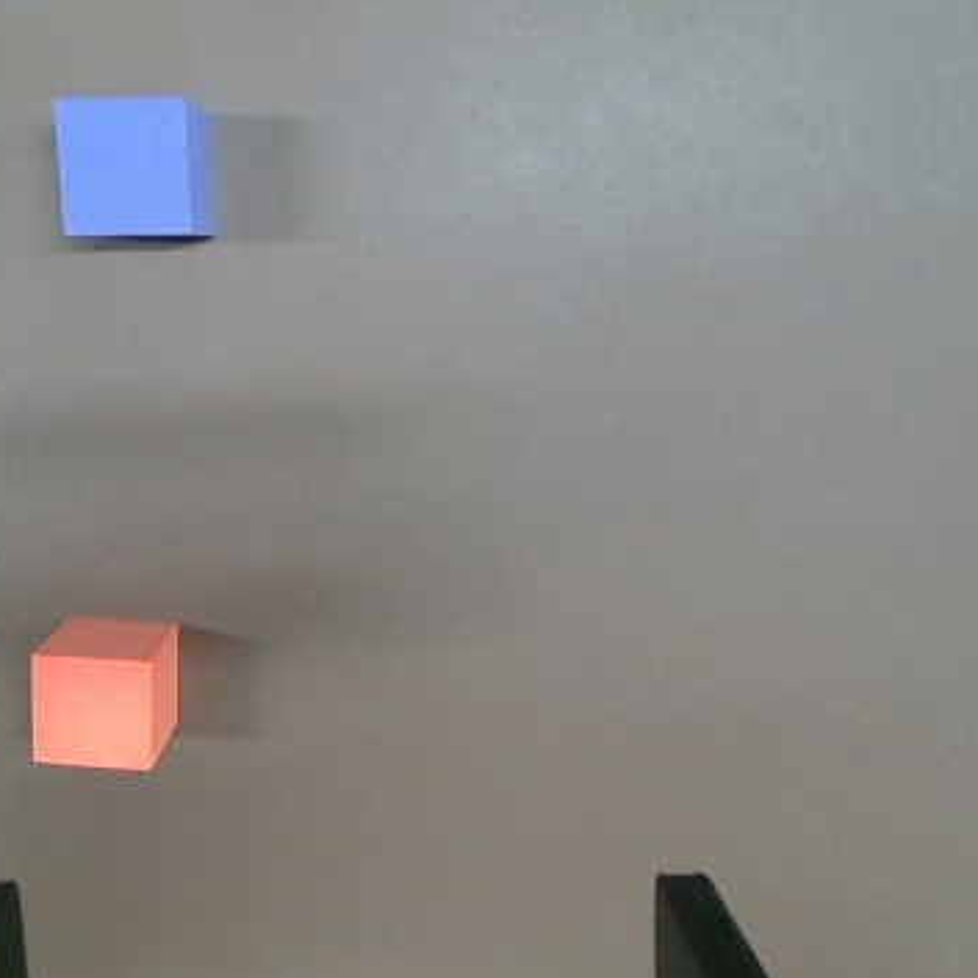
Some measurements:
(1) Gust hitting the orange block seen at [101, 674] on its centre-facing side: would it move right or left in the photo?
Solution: left
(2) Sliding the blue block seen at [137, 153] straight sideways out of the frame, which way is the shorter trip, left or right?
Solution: left
